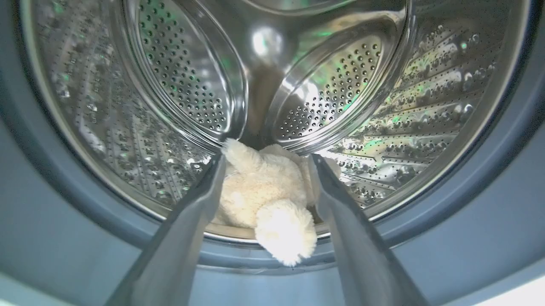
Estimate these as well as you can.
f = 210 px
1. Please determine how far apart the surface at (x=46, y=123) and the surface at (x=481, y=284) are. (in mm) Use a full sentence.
The direct distance between the surface at (x=46, y=123) and the surface at (x=481, y=284) works out to 299 mm.
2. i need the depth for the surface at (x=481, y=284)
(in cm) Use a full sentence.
The camera sees the surface at (x=481, y=284) at a depth of 12.9 cm.
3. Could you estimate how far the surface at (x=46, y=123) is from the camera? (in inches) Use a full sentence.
Relative to the camera, the surface at (x=46, y=123) sits at a depth of 4.8 in.
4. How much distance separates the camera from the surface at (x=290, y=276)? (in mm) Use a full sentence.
The distance between the lens and the surface at (x=290, y=276) is 204 mm.
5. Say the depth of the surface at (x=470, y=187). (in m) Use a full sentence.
The z-distance from the camera to the surface at (x=470, y=187) is 0.157 m.
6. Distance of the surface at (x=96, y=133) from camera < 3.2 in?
no
